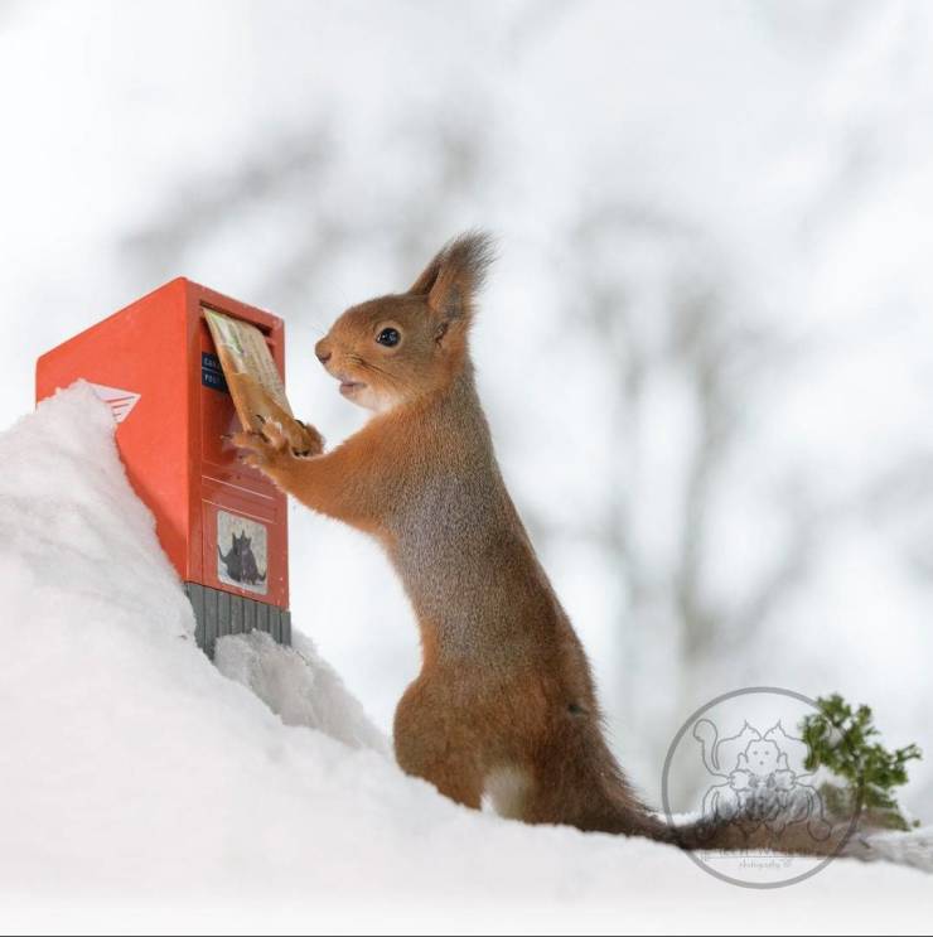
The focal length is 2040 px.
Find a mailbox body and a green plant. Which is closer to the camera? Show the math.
Mailbox body: at (189, 449), depth ≈ 80.6 cm
Green plant: at (856, 761), depth ≈ 69.9 cm
Comparison: 69.9 < 80.6
Closer to the camera: green plant
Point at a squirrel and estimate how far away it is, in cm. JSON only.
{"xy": [460, 569], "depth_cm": 78.1}
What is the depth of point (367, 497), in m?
0.81
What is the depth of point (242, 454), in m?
0.83
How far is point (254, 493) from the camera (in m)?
0.84
